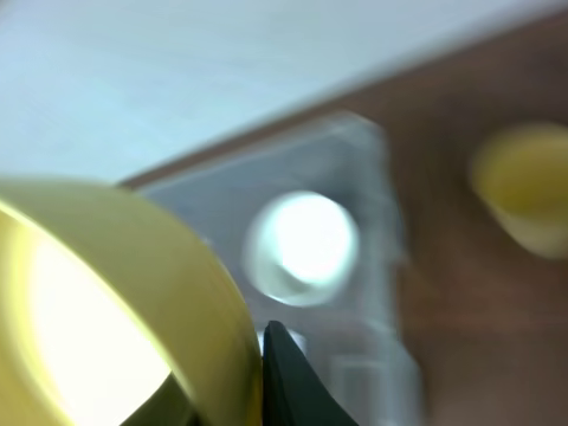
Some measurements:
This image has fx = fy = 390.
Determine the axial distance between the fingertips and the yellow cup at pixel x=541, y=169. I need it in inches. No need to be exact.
8 inches
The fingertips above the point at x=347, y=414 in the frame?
Yes
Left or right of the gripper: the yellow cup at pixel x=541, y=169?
Right
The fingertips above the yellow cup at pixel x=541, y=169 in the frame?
No
